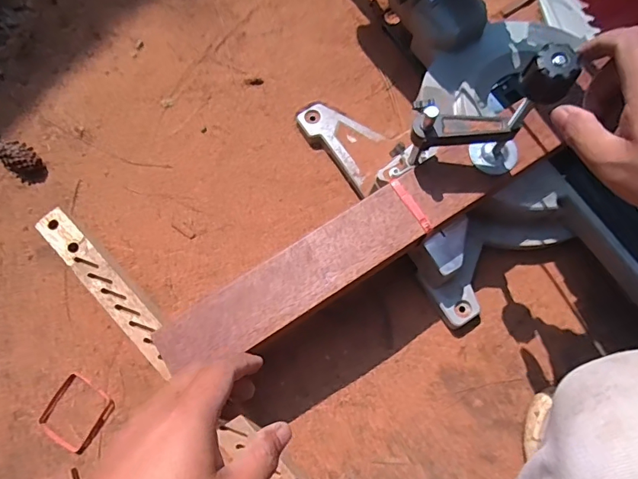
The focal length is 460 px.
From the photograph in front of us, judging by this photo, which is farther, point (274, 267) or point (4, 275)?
point (4, 275)

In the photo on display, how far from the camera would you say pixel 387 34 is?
658 millimetres

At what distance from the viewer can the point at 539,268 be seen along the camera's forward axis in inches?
22.91

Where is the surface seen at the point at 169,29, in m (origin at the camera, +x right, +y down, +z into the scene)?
(-0.221, -0.310, 0.677)

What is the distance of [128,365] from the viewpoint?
0.554 m

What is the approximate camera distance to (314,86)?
64.2 cm

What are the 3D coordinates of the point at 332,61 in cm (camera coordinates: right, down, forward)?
(2.0, -25.6, 66.2)

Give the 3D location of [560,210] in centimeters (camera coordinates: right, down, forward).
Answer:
(28.5, -3.4, 54.3)

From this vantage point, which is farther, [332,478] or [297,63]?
[297,63]

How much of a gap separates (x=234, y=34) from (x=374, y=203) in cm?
37.4

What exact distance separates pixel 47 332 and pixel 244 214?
28.2 cm

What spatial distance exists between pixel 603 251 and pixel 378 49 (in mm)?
396

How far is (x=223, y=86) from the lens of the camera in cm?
65.3

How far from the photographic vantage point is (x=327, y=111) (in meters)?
0.622

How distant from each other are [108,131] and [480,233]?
1.707 feet

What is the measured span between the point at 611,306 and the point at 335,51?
0.492 m

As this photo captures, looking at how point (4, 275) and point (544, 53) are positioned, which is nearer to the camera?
point (544, 53)

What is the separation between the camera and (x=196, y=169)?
62.8cm

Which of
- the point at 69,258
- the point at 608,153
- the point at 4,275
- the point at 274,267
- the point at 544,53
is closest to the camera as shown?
the point at 608,153

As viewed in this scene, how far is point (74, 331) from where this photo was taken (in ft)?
1.858

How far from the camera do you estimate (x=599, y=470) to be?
0.193 meters

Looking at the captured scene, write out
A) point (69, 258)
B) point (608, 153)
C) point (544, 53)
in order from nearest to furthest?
point (608, 153)
point (544, 53)
point (69, 258)

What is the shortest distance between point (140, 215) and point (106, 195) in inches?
2.17
